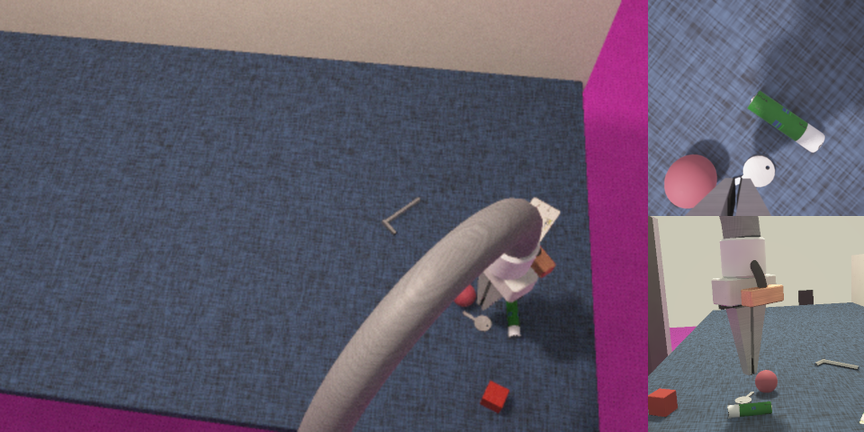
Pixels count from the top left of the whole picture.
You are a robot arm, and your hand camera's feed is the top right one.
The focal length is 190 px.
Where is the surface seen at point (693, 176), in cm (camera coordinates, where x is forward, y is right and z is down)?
(13.1, -4.4, 4.9)

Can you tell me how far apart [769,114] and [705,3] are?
0.368 ft

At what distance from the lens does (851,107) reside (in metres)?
0.16

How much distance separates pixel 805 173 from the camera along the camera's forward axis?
0.547 feet

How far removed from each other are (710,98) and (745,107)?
0.03 meters

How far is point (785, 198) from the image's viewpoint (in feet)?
0.55

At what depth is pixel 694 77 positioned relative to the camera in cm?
16.4

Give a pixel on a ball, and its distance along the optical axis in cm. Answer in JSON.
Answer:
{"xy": [690, 180], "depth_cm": 12.9}

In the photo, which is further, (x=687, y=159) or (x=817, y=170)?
(x=817, y=170)

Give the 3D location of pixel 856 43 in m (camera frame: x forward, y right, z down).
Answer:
(0.162, 0.086, -0.055)

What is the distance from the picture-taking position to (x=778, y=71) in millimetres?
164

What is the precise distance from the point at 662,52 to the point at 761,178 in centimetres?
14.1

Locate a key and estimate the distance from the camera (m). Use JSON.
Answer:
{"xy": [758, 171], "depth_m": 0.163}

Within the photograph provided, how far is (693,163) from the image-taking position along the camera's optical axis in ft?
0.45

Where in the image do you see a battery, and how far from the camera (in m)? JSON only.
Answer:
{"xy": [786, 122], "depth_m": 0.147}

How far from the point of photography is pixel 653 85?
0.17m

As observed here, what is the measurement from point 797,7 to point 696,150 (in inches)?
6.09

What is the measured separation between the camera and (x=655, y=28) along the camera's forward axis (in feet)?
0.53
